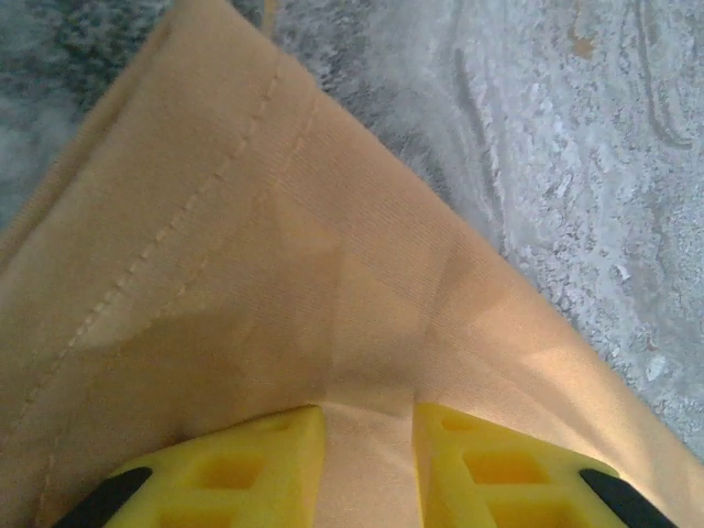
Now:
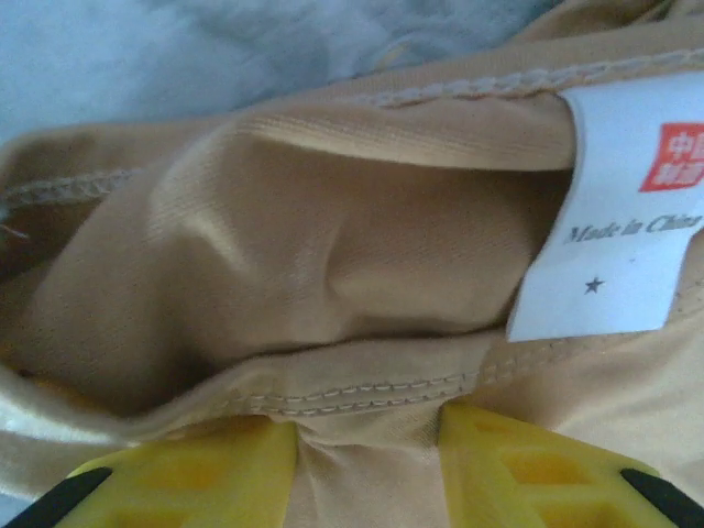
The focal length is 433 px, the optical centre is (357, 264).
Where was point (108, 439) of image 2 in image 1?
moved
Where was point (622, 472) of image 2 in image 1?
on the gripper
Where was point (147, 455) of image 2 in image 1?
on the gripper
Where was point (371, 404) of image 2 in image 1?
moved
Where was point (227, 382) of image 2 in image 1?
moved
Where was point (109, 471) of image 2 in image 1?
on the gripper
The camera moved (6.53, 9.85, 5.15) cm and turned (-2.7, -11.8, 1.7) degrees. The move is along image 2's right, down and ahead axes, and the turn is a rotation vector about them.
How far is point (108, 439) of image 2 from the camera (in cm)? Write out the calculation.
Match in image 1: it moved, so can't triangulate
Depth ≈ 6.8 cm
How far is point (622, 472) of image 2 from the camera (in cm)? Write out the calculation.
Match in image 1: it moves with the camera, so can't triangulate
Depth ≈ 6.2 cm
